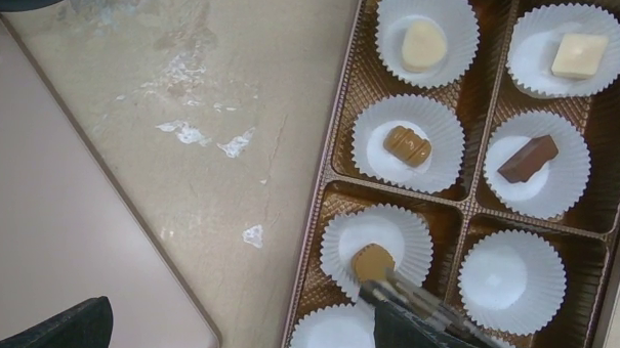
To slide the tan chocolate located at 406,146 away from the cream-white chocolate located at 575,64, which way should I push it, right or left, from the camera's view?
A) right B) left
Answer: B
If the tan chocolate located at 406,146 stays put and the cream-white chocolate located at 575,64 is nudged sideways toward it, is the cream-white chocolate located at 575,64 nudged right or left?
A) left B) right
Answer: A
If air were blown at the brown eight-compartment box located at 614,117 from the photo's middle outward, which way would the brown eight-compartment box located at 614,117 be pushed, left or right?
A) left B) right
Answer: B
